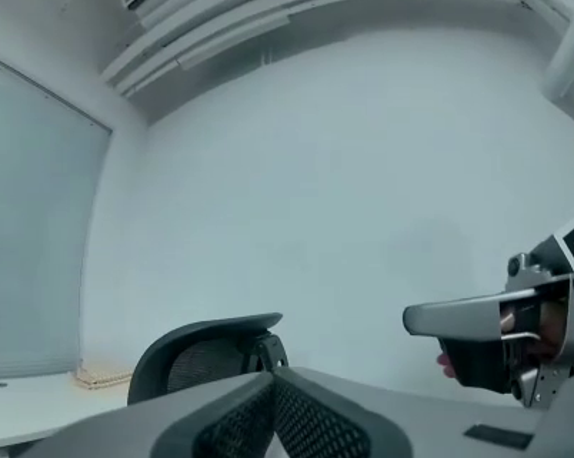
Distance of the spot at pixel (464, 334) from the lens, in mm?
roughly 116 millimetres

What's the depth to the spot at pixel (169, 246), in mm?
roughly 1088 millimetres

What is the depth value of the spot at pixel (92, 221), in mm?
roughly 1040 millimetres

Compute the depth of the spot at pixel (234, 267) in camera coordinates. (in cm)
roughly 92.0 centimetres

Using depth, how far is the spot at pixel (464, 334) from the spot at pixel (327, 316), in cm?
roughly 66.9 centimetres

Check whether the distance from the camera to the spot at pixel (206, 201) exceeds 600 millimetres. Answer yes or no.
yes

